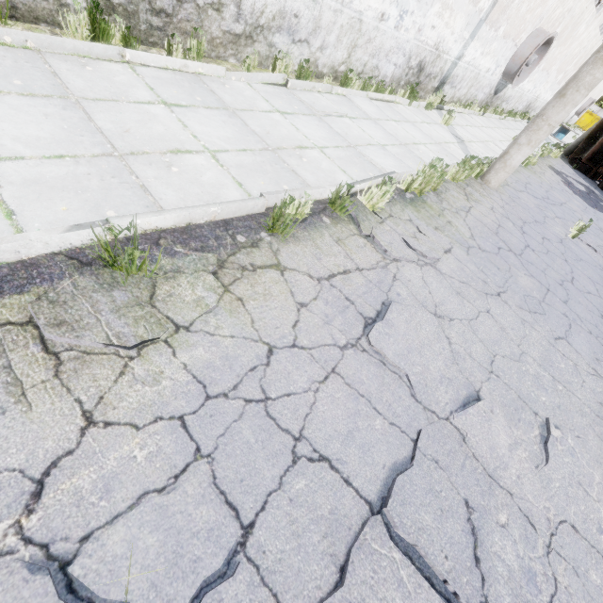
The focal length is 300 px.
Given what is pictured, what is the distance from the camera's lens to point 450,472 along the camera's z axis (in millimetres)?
2189

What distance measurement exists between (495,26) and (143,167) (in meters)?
14.3

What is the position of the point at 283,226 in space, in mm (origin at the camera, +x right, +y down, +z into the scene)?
(-185, -754, 3033)

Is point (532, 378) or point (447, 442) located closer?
point (447, 442)

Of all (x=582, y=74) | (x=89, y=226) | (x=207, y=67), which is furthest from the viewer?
(x=582, y=74)

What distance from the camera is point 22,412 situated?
151cm

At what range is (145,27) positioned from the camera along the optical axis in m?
4.50

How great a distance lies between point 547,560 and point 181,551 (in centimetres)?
245

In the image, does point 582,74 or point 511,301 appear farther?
point 582,74

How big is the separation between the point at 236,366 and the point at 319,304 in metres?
1.00

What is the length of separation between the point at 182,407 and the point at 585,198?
16284 millimetres

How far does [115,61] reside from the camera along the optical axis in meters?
4.00

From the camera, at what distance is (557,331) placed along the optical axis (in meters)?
4.22

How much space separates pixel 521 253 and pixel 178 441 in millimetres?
6274

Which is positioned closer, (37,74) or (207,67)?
(37,74)

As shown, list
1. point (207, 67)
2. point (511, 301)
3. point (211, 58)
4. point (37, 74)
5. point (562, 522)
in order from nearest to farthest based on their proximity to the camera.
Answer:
point (562, 522) → point (37, 74) → point (511, 301) → point (207, 67) → point (211, 58)

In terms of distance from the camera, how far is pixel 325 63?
23.4 ft

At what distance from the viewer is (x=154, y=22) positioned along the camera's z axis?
14.8 feet

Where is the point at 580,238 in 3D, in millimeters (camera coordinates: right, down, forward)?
(7108, -1594, 7672)

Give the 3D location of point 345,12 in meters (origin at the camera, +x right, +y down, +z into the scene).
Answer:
(0.94, -6.20, 6.47)

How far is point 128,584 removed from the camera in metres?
1.27

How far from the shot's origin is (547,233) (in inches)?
274

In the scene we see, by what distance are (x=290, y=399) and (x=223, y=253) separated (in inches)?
54.8
